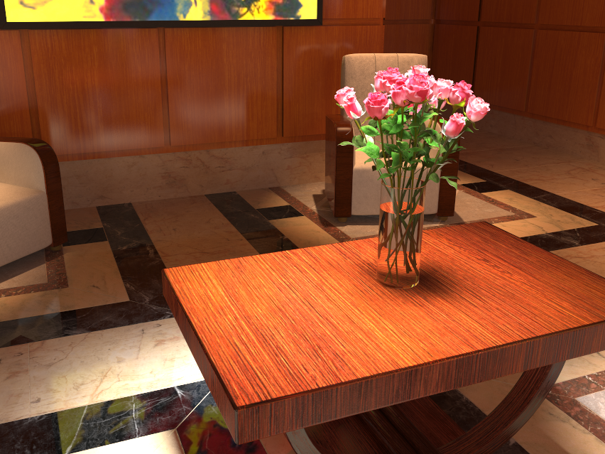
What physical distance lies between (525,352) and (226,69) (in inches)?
122

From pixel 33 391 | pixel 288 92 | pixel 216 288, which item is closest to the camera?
pixel 216 288

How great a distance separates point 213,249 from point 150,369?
3.88ft

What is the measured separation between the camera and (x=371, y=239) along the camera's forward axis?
82.2 inches

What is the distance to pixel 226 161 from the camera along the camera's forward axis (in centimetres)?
435

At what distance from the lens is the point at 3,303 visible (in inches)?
110

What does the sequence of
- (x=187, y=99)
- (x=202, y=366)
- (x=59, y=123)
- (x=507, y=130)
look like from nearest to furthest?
(x=202, y=366) < (x=59, y=123) < (x=187, y=99) < (x=507, y=130)

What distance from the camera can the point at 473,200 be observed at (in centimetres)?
431

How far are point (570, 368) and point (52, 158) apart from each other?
2581mm

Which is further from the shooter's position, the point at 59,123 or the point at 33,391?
the point at 59,123

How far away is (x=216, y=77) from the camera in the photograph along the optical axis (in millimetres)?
4100

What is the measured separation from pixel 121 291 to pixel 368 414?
4.80 feet

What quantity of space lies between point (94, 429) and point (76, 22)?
99.5 inches

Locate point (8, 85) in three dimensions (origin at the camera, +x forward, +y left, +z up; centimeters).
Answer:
(362, 173, 83)

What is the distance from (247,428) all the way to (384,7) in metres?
3.82

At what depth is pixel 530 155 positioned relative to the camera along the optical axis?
18.2 ft

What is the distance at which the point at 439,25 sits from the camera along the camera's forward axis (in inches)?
276

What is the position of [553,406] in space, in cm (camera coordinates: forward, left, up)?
(214, -83, -60)

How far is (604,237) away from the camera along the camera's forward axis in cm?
366

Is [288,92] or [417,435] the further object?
[288,92]

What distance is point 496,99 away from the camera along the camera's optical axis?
20.8 feet

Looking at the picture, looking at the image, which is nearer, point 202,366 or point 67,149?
point 202,366

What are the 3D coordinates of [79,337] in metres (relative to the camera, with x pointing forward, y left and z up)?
(2.51, 0.89, -0.44)
